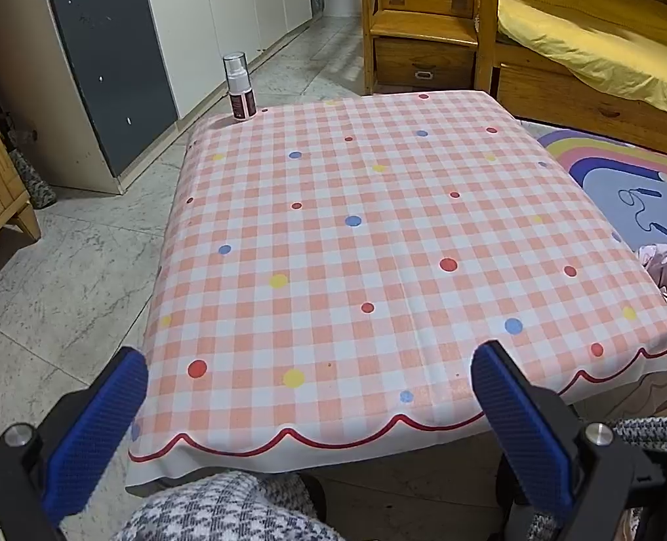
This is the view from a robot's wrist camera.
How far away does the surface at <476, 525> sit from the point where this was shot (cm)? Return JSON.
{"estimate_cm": 52.4}
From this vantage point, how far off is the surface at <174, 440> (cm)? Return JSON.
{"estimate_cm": 23.8}
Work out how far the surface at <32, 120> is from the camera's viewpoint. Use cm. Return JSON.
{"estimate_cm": 96.4}
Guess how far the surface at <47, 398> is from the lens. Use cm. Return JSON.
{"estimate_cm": 68.0}
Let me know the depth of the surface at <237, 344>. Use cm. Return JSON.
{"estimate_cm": 28.7}
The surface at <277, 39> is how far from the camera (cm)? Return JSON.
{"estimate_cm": 191.4}
